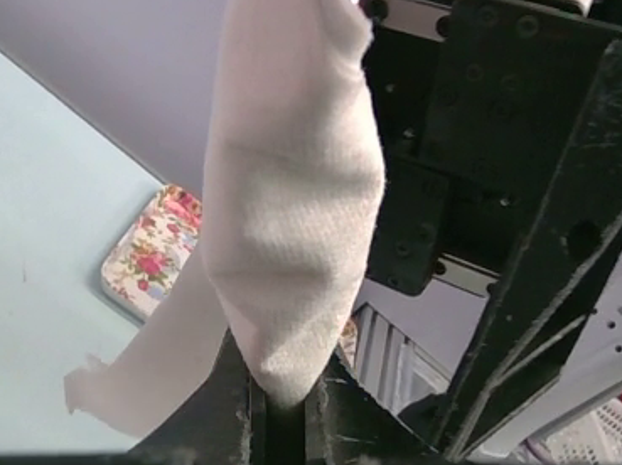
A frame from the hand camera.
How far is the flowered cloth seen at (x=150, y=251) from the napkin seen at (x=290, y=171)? Straight line: 61.4 centimeters.
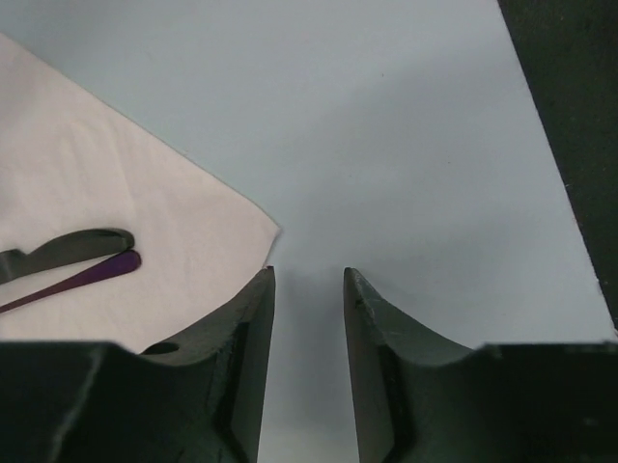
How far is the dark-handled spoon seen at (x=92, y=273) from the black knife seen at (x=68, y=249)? Straight line: 1.9 centimeters.
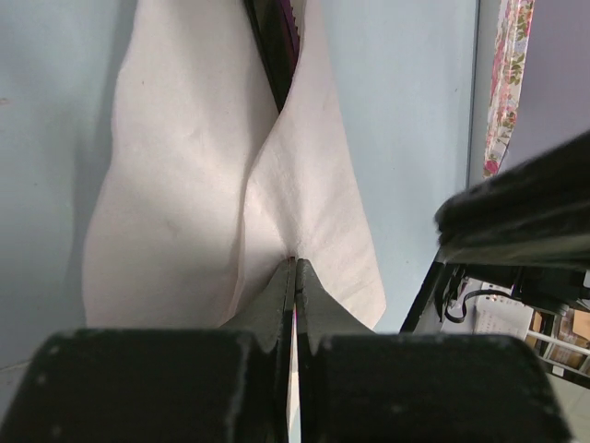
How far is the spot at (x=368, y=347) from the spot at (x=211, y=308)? Straight line: 9.5 centimeters.
